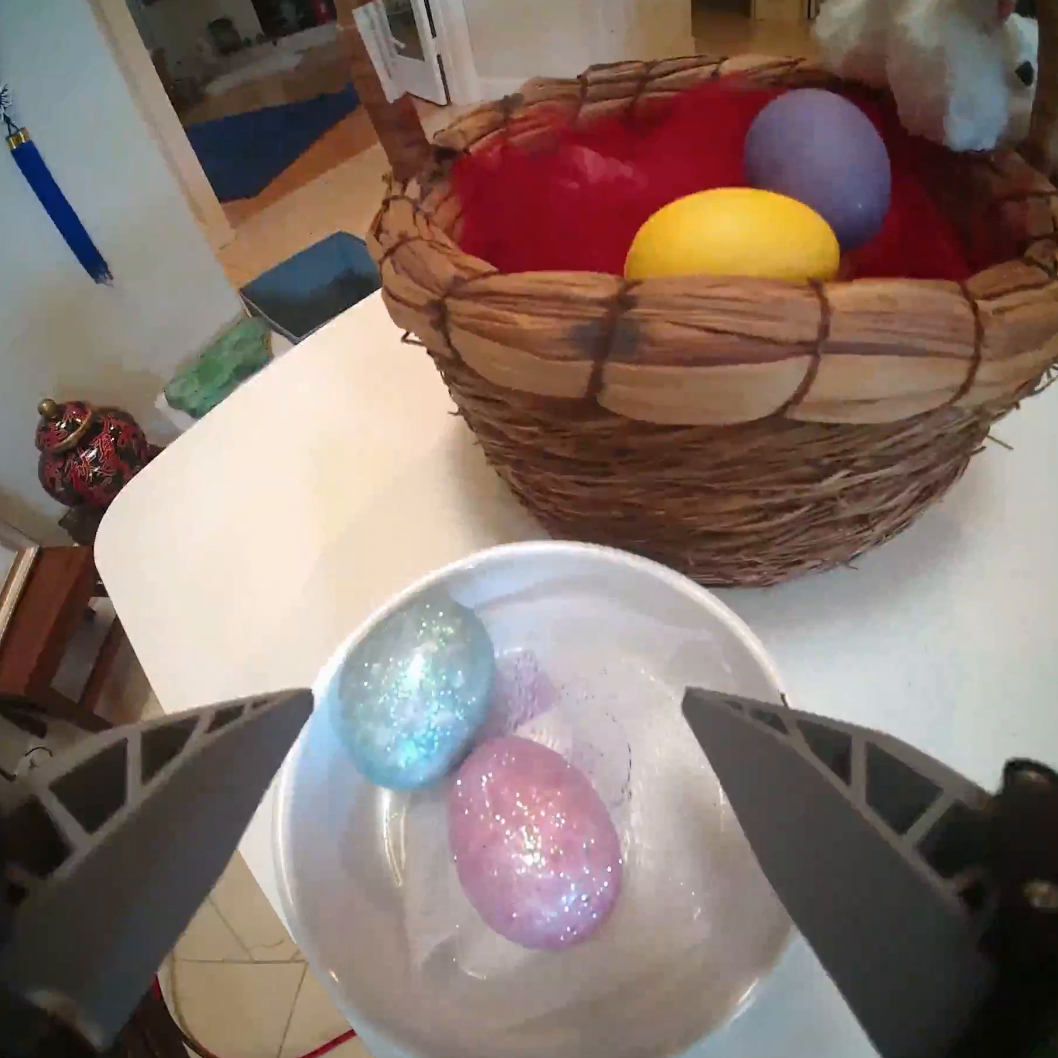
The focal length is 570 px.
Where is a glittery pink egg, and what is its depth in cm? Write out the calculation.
Location: (534, 841)
Opposite edges: (508, 737), (561, 947)
Span in the image = √((561 - 508)² + (947 - 737)²) = 217 px
Real span ≈ 5.1 cm
Distance = focal length × real span / span in the image = 570 × 5.1 / 217 = 13.4 cm
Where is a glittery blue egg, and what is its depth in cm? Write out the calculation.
Location: (410, 704)
Opposite edges: (365, 775), (462, 605)
Span in the image = √((462 - 365)² + (775 - 605)²) = 196 px
Real span ≈ 5.2 cm
Distance = focal length × real span / span in the image = 570 × 5.2 / 196 = 15.1 cm
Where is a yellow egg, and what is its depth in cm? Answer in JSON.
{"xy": [721, 229], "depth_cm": 12.9}
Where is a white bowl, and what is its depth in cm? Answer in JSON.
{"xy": [617, 628], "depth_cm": 17.9}
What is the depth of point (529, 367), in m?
0.13
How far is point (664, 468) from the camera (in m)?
0.15
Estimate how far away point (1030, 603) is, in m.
0.18
